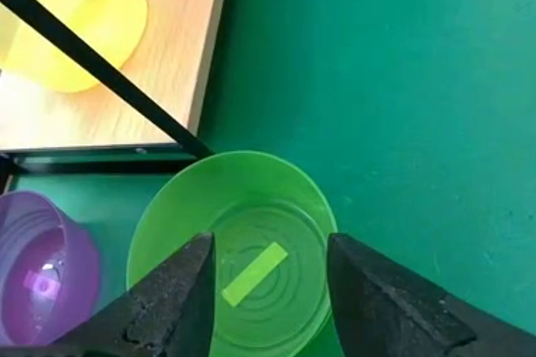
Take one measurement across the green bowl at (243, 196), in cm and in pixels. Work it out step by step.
Real size ≈ 11.8 cm
Edge pixels: (173, 177), (310, 340)
Size in the image = √((310 - 173)² + (340 - 177)²) = 213 px
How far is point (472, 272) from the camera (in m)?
0.23
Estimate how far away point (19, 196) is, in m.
0.33
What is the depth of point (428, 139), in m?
0.26
